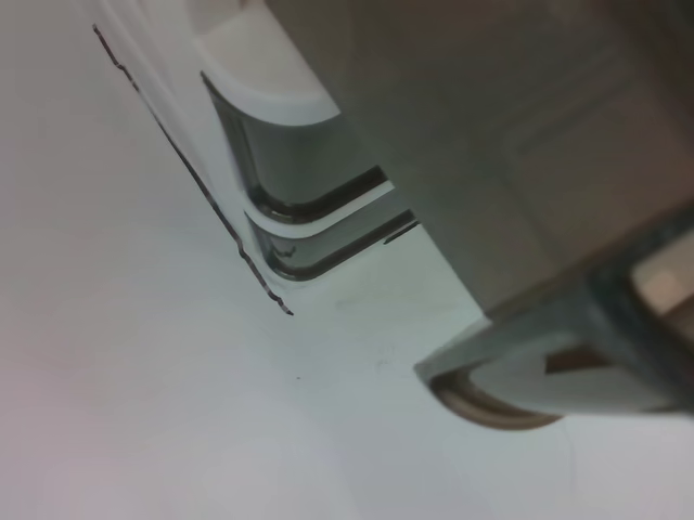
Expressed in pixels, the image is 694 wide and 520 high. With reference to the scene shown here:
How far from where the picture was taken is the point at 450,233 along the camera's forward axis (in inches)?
4.24

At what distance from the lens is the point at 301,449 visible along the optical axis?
0.318 meters

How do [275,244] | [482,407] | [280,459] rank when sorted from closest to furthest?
[482,407] → [275,244] → [280,459]

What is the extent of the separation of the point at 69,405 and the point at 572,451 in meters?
0.240

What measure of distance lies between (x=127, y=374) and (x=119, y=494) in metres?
0.057

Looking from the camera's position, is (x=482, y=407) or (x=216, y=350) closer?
(x=482, y=407)

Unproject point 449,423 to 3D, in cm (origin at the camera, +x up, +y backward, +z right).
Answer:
(-7.4, -31.6, 4.9)

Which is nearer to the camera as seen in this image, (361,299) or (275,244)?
(275,244)

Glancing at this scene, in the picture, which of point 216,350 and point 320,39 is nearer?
point 320,39

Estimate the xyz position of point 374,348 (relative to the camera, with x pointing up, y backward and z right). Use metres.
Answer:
(-0.039, -0.320, 0.014)

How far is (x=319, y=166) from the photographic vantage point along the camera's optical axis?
187mm

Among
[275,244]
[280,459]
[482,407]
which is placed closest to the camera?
[482,407]

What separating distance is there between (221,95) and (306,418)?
0.696 ft

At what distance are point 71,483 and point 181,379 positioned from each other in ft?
0.233

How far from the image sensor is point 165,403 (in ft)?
1.058

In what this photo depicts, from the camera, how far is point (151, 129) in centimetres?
33.2

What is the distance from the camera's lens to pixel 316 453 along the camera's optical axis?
0.318 meters

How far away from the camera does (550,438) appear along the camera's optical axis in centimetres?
31.4

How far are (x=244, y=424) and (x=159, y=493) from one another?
51 millimetres

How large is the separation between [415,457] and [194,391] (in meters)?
0.111

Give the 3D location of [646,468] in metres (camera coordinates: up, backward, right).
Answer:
(-0.093, -0.311, 0.139)

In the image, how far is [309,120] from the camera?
0.134m

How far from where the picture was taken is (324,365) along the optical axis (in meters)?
0.321
